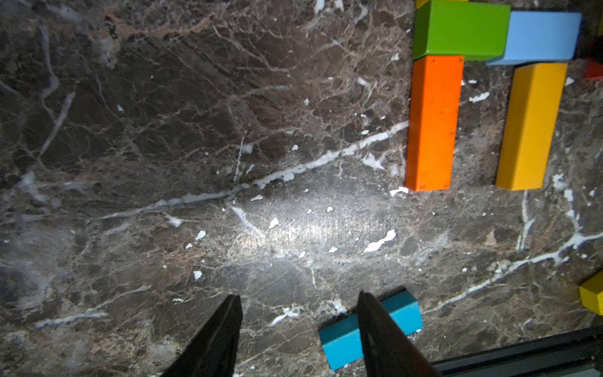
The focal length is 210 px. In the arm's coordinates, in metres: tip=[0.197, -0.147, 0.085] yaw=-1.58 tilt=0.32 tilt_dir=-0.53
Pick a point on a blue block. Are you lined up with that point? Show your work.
Blue block: at (340, 336)
Going straight down, the gripper lands at: (281, 233)
Error right in the image ≈ 0.048 m
Error up in the image ≈ -0.086 m
Image right, in the arm's axes = (cos(yaw), sin(yaw)) = (cos(-1.58), sin(-1.58)) = (-0.009, -1.000)
Image up, in the arm's axes = (-sin(yaw), cos(yaw)) = (1.000, -0.009)
Move = error right × image right + error up × image up = 0.048 × (-0.009, -1.000) + (-0.086) × (1.000, -0.009) = (-0.086, -0.047) m
Target = tip + move = (0.197, -0.147) + (-0.086, -0.047) = (0.111, -0.194) m
Length of the move = √((-0.086)² + (-0.047)²) = 0.098 m
Lined up (within 0.02 m)? 0.098 ≥ 0.02, so no
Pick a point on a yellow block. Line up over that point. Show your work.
Yellow block: at (539, 80)
Going straight down, the gripper lands at: (281, 233)
Error right in the image ≈ 0.191 m
Error up in the image ≈ 0.108 m
Image right, in the arm's axes = (cos(yaw), sin(yaw)) = (cos(-1.58), sin(-1.58)) = (-0.009, -1.000)
Image up, in the arm's axes = (-sin(yaw), cos(yaw)) = (1.000, -0.009)
Move = error right × image right + error up × image up = 0.191 × (-0.009, -1.000) + 0.108 × (1.000, -0.009) = (0.106, -0.192) m
Target = tip + move = (0.197, -0.147) + (0.106, -0.192) = (0.303, -0.339) m
Length of the move = √(0.106² + (-0.192)²) = 0.219 m
Lined up before the move (within 0.02 m)? 0.219 ≥ 0.02, so no
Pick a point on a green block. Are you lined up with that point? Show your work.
Green block: at (457, 28)
Going straight down, the gripper lands at: (281, 233)
Error right in the image ≈ 0.117 m
Error up in the image ≈ 0.135 m
Image right, in the arm's axes = (cos(yaw), sin(yaw)) = (cos(-1.58), sin(-1.58)) = (-0.009, -1.000)
Image up, in the arm's axes = (-sin(yaw), cos(yaw)) = (1.000, -0.009)
Move = error right × image right + error up × image up = 0.117 × (-0.009, -1.000) + 0.135 × (1.000, -0.009) = (0.134, -0.118) m
Target = tip + move = (0.197, -0.147) + (0.134, -0.118) = (0.331, -0.265) m
Length of the move = √(0.134² + (-0.118)²) = 0.179 m
Lined up (within 0.02 m)? 0.179 ≥ 0.02, so no
